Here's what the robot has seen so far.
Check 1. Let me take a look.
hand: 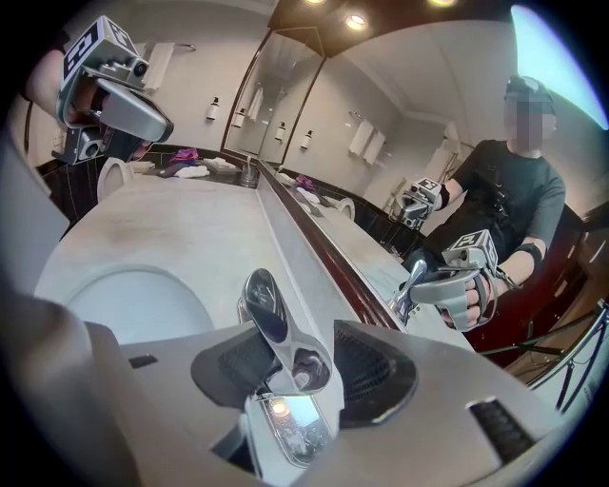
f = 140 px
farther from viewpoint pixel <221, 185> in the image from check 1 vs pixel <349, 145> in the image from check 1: pixel <349, 145> in the image from check 1
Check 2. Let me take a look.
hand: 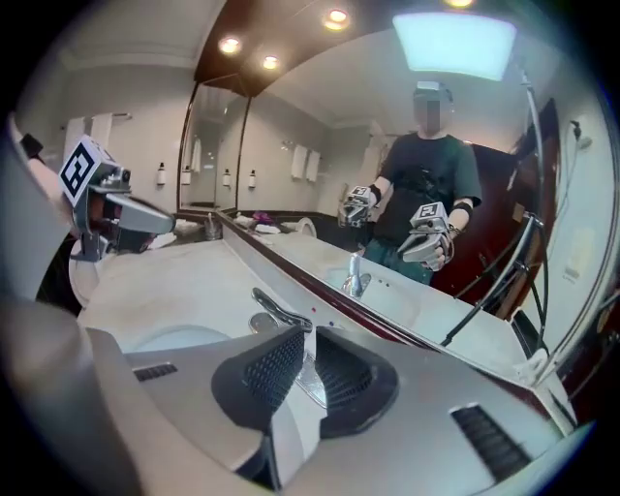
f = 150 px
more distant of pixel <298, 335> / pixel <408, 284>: pixel <408, 284>
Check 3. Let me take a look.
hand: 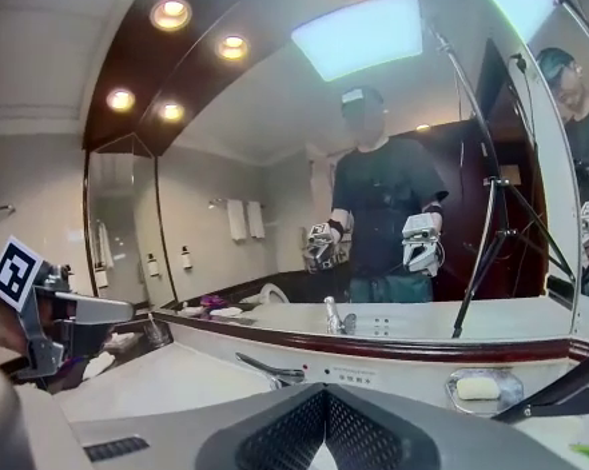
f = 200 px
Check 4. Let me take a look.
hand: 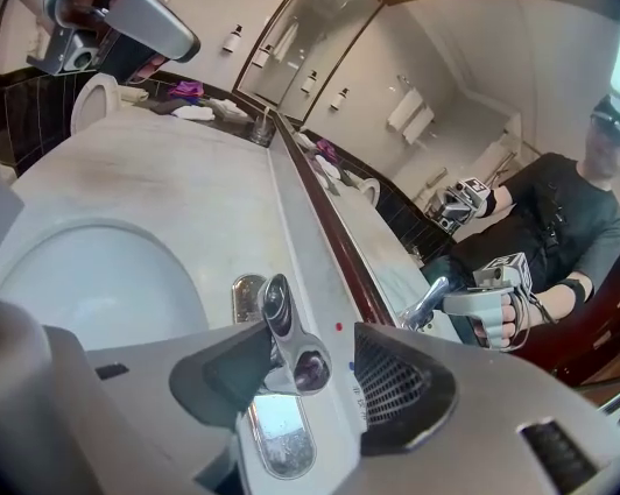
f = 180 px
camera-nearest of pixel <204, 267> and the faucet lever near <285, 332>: the faucet lever near <285, 332>
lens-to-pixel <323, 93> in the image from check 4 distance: 37.4 in
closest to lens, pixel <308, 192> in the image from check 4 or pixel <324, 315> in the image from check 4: pixel <324, 315> in the image from check 4
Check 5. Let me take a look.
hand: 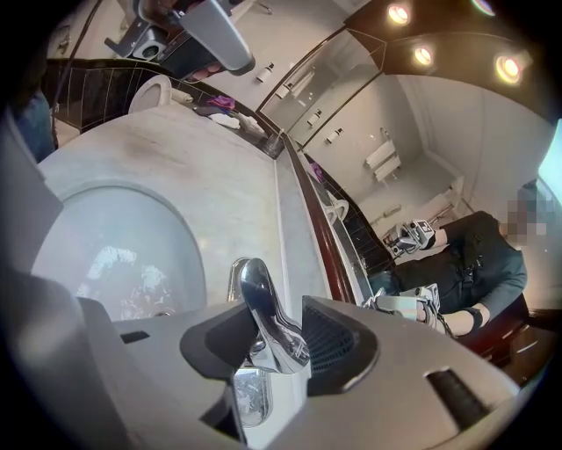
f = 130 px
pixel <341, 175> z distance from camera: 54.1 in
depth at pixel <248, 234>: 11.1 in
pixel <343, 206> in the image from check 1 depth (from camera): 57.0 in
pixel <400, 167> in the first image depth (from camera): 52.3 in
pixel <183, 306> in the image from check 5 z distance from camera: 5.6 in
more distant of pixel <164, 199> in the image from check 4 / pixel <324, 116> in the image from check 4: pixel <324, 116> in the image from check 4
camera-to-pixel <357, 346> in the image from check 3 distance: 11.4 in
